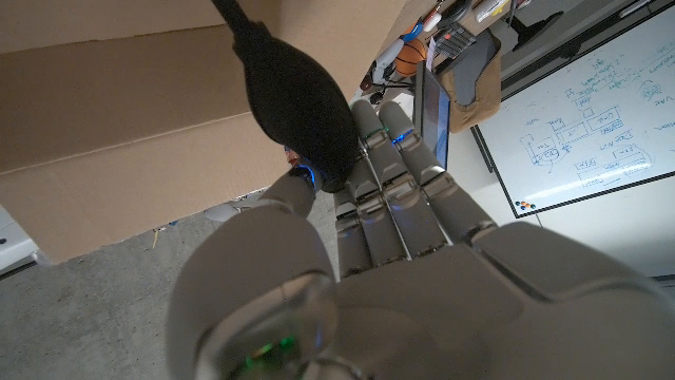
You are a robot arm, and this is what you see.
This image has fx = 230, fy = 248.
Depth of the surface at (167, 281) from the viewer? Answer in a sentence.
The z-distance from the camera to the surface at (167, 281) is 81.5 cm.
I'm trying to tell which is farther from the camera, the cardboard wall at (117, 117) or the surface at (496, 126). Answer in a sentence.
In this photo, of the cardboard wall at (117, 117) and the surface at (496, 126), the more distant one is the surface at (496, 126).
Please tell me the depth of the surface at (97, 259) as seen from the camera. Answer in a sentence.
Looking through the camera, the surface at (97, 259) is about 73.3 cm away.
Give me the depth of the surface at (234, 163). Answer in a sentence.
The depth of the surface at (234, 163) is 33.6 cm.
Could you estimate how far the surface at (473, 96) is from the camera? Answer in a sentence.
The surface at (473, 96) lies at roughly 151.8 cm from the camera.
